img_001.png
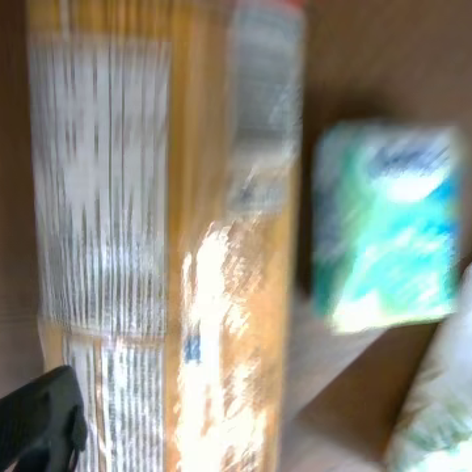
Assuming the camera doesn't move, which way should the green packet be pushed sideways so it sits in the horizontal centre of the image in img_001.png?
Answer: Left
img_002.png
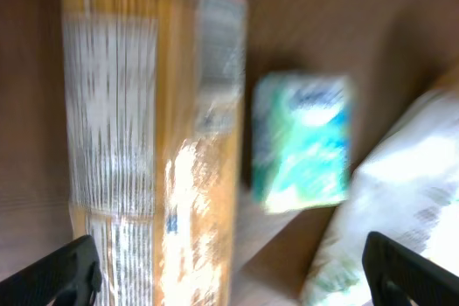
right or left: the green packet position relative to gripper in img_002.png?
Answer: Right
